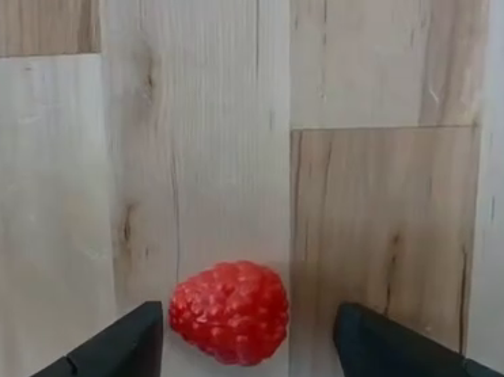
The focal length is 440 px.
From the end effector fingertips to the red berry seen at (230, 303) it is 16 mm.
